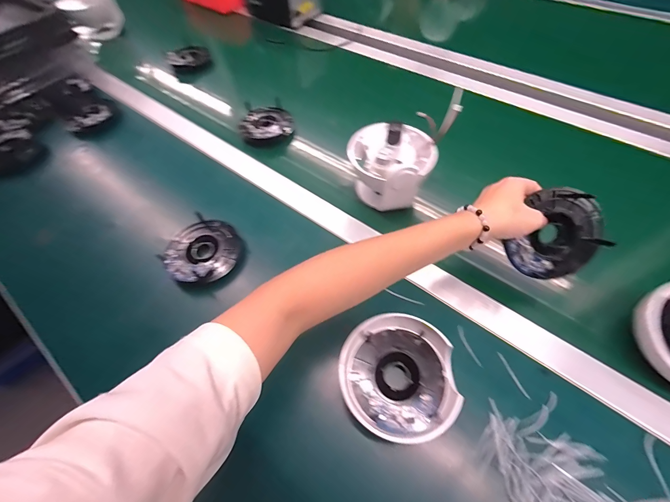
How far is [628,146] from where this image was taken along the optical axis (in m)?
0.651

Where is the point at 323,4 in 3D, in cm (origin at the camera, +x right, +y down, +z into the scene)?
(-4.1, -88.4, 108.3)

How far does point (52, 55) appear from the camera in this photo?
2.086ft

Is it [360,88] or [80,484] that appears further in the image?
[360,88]

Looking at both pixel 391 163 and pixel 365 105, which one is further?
pixel 365 105

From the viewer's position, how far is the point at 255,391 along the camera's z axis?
0.219 m

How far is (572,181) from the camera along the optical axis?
0.747 m

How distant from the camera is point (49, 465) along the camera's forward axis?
135 mm

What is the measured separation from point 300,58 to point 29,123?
0.657 m

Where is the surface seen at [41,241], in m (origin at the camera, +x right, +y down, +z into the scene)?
(-0.437, -0.014, 0.449)

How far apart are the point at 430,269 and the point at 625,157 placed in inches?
21.98

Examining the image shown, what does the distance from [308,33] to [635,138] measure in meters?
0.812

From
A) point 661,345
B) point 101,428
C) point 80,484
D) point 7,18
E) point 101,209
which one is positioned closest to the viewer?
point 80,484

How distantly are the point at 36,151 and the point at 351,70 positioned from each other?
77.0cm

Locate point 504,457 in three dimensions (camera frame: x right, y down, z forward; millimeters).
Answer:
(163, 199, 290)

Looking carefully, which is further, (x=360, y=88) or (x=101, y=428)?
(x=360, y=88)

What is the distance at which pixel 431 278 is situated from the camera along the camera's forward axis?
48.8 centimetres

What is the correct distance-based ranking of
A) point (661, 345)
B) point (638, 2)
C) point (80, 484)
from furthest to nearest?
1. point (638, 2)
2. point (661, 345)
3. point (80, 484)

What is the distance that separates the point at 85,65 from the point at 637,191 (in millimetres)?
1280

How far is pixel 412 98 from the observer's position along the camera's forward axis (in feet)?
3.122

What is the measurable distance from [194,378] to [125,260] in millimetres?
510

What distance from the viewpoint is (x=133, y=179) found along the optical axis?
0.552m

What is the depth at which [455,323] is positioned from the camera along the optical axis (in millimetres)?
358
